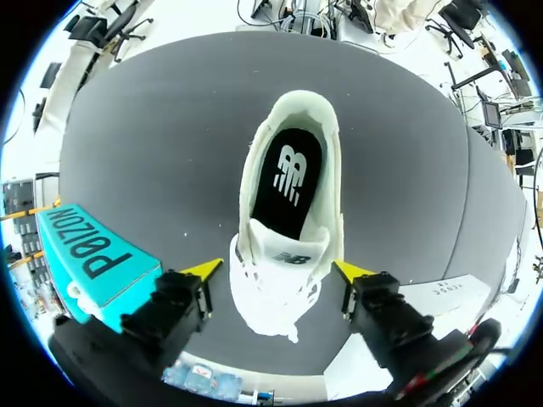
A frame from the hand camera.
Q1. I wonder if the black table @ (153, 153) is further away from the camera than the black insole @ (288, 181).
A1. Yes

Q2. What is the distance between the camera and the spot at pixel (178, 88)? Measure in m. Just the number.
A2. 0.217

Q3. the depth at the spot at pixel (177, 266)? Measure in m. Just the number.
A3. 0.248

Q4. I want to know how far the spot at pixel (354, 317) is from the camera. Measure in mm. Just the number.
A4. 69

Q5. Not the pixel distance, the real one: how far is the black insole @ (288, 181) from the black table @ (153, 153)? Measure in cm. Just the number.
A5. 22.0

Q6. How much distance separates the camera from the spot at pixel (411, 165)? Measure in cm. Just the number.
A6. 21.1

